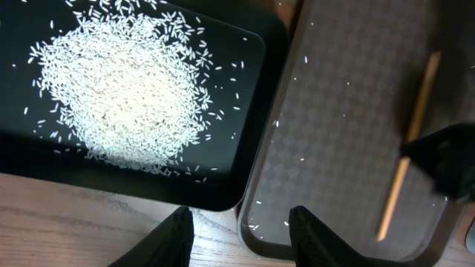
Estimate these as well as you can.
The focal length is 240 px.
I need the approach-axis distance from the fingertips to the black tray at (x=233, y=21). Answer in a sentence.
The forward distance from the fingertips along the gripper's axis to the black tray at (x=233, y=21) is 0.185 meters.
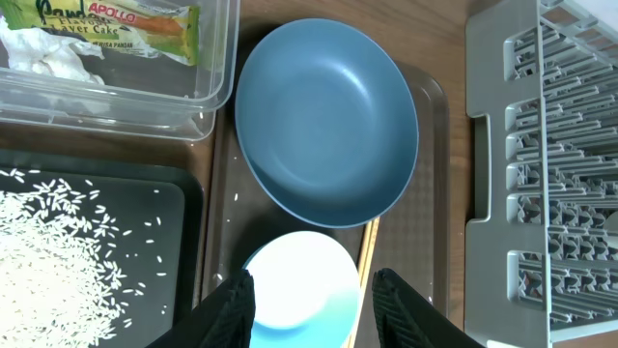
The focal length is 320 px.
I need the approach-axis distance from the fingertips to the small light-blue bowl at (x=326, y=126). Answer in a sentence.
The forward distance from the fingertips along the gripper's axis to the small light-blue bowl at (x=326, y=126) is 0.264 meters.
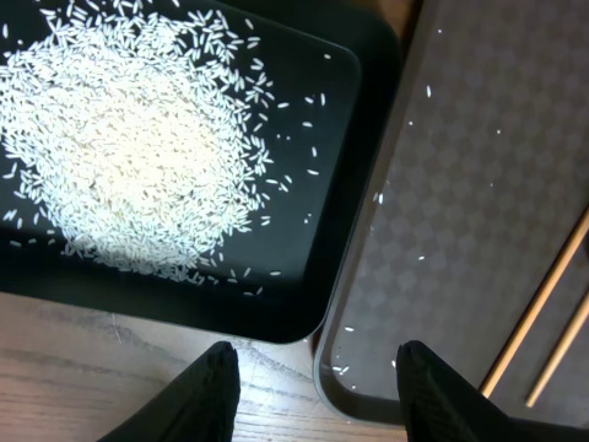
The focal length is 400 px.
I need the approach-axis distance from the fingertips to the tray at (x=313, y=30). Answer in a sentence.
The forward distance from the fingertips along the gripper's axis to the tray at (x=313, y=30) is 0.184 meters.
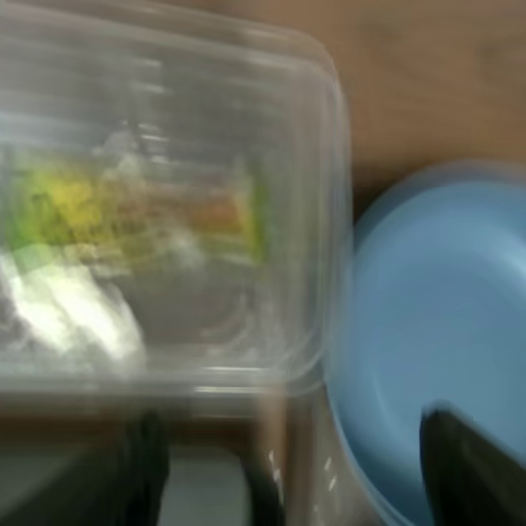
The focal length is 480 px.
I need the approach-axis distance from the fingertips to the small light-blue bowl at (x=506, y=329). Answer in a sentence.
The forward distance from the fingertips along the gripper's axis to the small light-blue bowl at (x=506, y=329) is 0.182 meters.
